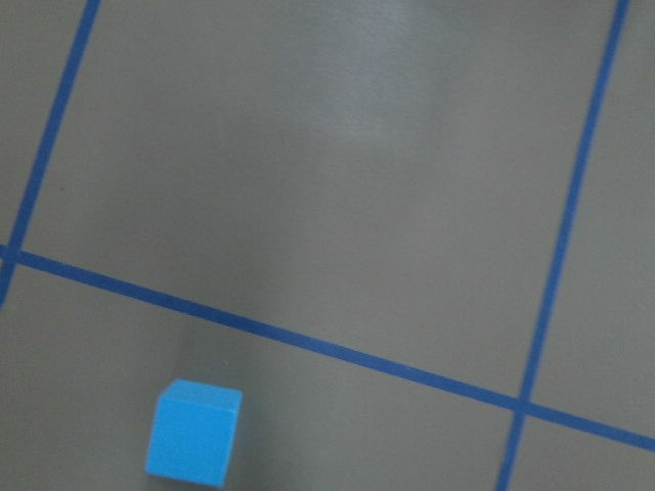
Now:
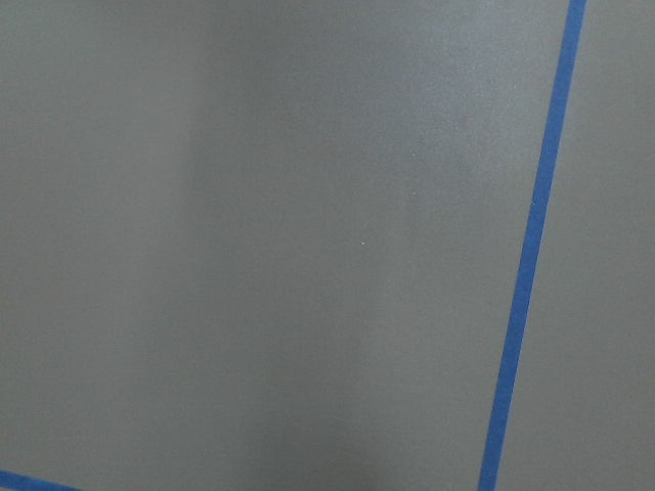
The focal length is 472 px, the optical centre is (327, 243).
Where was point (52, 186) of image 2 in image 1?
out of view
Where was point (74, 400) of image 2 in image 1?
out of view
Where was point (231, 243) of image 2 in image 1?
out of view
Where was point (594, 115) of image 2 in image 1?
out of view
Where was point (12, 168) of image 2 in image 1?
out of view
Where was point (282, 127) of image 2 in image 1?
out of view
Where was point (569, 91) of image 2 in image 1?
out of view
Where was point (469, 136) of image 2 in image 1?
out of view
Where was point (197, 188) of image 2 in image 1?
out of view
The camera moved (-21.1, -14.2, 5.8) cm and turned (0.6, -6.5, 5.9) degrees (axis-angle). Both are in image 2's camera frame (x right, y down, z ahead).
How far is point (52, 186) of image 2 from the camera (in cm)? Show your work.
In image 1: out of view, so can't triangulate
Depth by eye ≈ 30.9 cm
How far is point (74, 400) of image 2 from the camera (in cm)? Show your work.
In image 1: out of view, so can't triangulate
Depth by eye ≈ 29.8 cm
